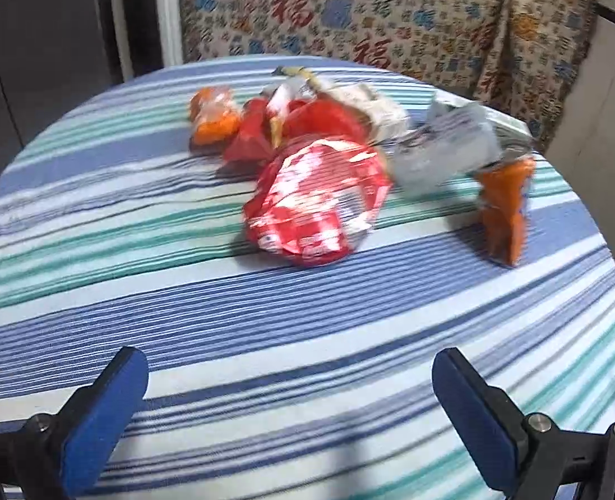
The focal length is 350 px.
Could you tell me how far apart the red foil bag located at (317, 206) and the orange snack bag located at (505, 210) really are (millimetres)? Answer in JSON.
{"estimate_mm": 138}

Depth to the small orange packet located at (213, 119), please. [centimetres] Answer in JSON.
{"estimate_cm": 27.1}

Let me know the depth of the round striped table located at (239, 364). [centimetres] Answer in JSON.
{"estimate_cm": 17.4}

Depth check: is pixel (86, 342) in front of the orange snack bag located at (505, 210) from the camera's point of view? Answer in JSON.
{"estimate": true}

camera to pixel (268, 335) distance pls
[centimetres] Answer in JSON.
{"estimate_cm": 18.7}

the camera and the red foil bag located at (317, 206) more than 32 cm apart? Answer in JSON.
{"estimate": false}

